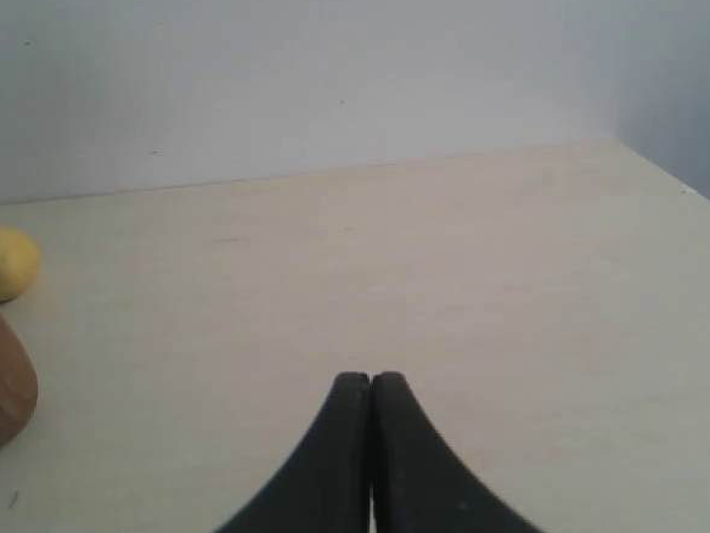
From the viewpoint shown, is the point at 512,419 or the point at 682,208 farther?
the point at 682,208

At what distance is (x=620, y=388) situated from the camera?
37.6cm

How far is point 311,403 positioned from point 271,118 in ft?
1.209

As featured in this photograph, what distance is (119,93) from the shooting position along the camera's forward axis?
612 mm

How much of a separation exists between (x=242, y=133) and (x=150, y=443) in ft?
1.260

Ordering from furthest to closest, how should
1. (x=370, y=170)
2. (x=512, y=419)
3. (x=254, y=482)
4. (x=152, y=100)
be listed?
(x=370, y=170) > (x=152, y=100) > (x=512, y=419) > (x=254, y=482)

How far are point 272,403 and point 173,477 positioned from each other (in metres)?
0.071

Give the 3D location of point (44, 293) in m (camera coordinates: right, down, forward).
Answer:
(-0.253, 0.022, 0.498)

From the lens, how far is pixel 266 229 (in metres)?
0.575

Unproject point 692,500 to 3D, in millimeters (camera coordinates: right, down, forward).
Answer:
(172, 119, 309)

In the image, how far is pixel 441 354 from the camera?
410 mm

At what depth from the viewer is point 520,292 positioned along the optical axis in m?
0.466

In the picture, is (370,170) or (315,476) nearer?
(315,476)

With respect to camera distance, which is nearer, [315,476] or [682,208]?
[315,476]

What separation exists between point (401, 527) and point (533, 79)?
0.664 metres

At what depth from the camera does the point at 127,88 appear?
0.611 metres

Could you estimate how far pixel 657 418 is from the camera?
0.355 meters

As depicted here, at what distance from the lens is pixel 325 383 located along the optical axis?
1.287 feet

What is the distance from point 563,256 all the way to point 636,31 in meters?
0.307

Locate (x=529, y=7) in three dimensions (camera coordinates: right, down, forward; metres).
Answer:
(0.180, -0.267, 0.613)

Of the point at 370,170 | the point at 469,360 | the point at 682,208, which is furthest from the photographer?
the point at 370,170

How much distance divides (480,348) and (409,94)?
1.121ft

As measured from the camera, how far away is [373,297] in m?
0.470
